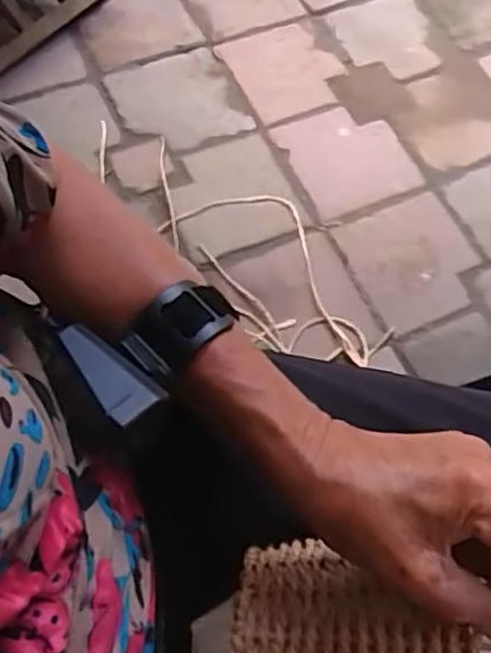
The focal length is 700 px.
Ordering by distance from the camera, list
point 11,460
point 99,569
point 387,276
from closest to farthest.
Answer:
point 11,460, point 99,569, point 387,276

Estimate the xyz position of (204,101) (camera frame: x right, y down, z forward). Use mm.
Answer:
(-68, -378, 1147)

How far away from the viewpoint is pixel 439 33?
1256 millimetres

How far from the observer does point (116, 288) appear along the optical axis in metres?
0.365

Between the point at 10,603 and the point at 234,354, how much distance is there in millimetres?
144

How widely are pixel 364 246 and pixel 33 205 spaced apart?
0.766m

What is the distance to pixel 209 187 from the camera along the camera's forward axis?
3.495ft

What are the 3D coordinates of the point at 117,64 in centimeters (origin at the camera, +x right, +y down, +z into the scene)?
(-22.2, -45.4, 117.0)

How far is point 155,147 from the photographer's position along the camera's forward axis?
109.6 cm

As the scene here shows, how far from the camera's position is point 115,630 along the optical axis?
320 mm

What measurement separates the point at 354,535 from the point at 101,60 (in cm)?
106.1

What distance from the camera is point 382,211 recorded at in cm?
107.5

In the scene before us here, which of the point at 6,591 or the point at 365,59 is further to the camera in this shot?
the point at 365,59

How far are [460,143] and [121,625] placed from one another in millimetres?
1017

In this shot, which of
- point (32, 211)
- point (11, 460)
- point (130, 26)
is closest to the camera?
point (11, 460)

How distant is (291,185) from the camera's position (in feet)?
3.556

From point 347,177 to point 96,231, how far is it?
791 millimetres

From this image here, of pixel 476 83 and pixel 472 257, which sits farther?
pixel 476 83

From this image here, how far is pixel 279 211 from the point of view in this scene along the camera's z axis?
1.060 m

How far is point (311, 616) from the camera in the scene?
1.222ft

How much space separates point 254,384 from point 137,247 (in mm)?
97

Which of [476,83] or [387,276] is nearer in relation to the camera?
[387,276]

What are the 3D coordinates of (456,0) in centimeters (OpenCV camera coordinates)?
(39.8, -61.5, 128.3)
